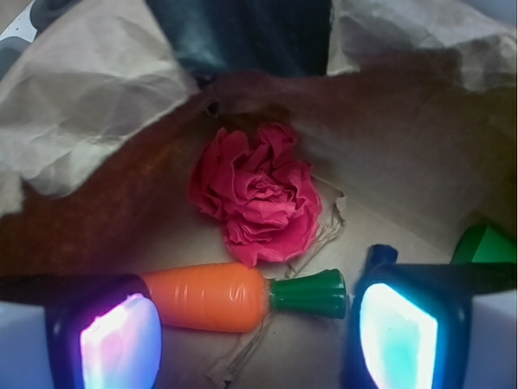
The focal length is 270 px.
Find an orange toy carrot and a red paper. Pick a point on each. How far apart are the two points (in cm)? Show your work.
Orange toy carrot: at (227, 297), depth ≈ 10.6 cm
Red paper: at (256, 190), depth ≈ 10.0 cm
Gap across the image ≈ 4.4 cm
Depth gap = 10.6 - 10.0 = 0.6 cm
Total distance = √(gap across the image² + depth gap²) = √(4.4² + 0.6²) = 4.4 cm
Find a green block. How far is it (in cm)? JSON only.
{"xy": [482, 245], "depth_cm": 12.1}
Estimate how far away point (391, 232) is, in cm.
13.7
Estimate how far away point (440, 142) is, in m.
0.117
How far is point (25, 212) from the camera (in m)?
0.100
